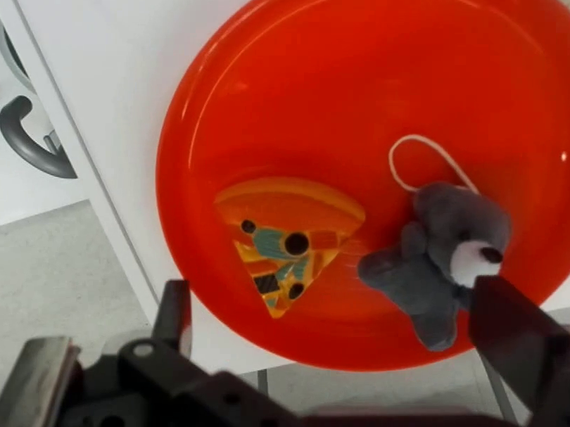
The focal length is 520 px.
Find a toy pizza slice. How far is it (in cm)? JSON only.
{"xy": [292, 219], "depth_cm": 22.1}
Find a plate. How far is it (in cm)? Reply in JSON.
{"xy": [336, 69], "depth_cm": 21.0}
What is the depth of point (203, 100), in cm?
21.7
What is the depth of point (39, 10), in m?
0.213
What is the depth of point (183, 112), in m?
0.214
